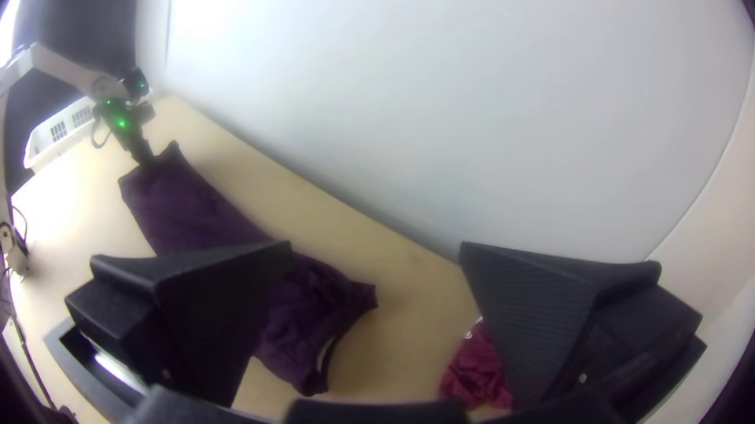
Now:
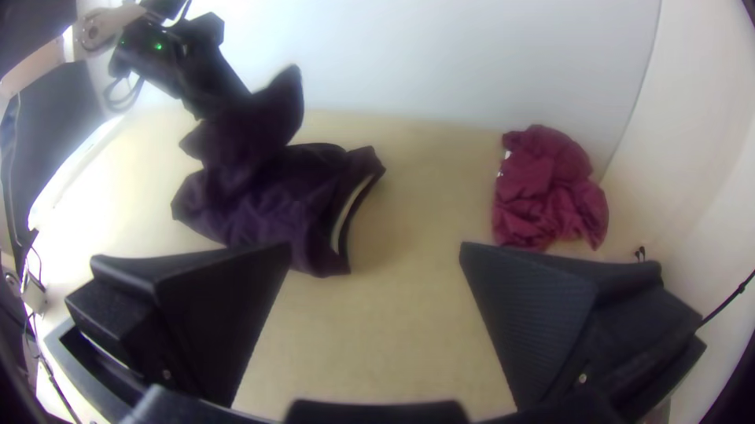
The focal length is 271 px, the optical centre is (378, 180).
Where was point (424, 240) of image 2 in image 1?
[386, 378]
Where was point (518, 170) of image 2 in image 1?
[485, 345]
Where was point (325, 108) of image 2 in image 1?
[347, 185]
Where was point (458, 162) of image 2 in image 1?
[442, 310]
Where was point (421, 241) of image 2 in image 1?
[384, 378]
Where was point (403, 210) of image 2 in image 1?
[380, 347]
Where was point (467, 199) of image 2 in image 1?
[434, 350]
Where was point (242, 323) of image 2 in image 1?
on the gripper
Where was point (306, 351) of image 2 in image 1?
out of view
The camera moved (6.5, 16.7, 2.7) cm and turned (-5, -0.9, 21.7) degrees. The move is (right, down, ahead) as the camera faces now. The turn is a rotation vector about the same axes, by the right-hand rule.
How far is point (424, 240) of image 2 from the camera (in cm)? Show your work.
In image 1: (386, 378)
Lens distortion: too large to triangulate
Depth by eye ~ 31.8 cm
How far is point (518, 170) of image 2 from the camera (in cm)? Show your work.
In image 1: (485, 345)
Lens distortion: too large to triangulate
Depth by eye ~ 34.2 cm
